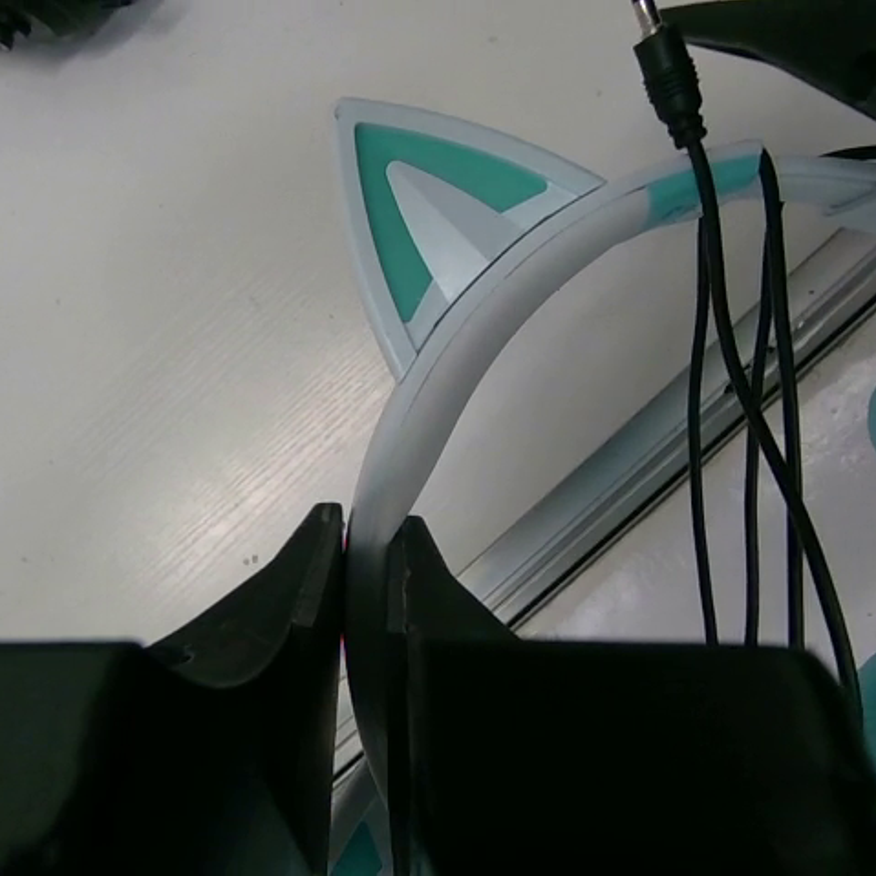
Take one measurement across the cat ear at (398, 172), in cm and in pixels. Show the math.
Actual span ≈ 3.9 cm
Opposite edges: (337, 107), (487, 265)
Span in the image = sqrt((487 - 337)^2 + (265 - 107)^2) = 218 px
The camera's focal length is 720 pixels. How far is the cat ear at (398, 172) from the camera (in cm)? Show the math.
Depth = focal length * actual span / span in the image = 720 * 3.9 / 218 = 12.9 cm
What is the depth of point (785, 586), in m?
0.373
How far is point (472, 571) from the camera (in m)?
0.392
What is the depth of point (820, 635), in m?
0.368
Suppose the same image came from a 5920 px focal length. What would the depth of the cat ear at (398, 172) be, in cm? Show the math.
Depth = focal length * actual span / span in the image = 5920 * 3.9 / 218 = 105.9 cm
